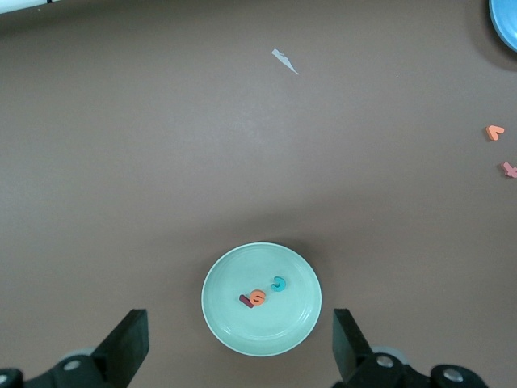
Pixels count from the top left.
To grab the plate at (268, 329), do I steer left or right?

right

How far up or down in the gripper frame must the TCP shift to be aligned with the plate at (268, 329)? Roughly is fine.

down 20 centimeters

Along the tool's pointing axis, how far past the tip is the plate at (268, 329)? Roughly is fine.

36 centimeters

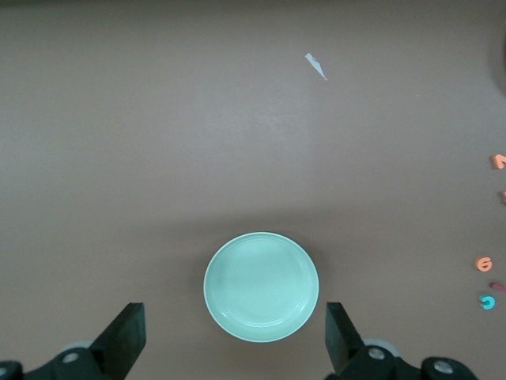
To grab the plate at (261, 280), do I steer left or right?

right

Along the tool's pointing axis, how far past the tip is the plate? Roughly is fine.

37 centimeters

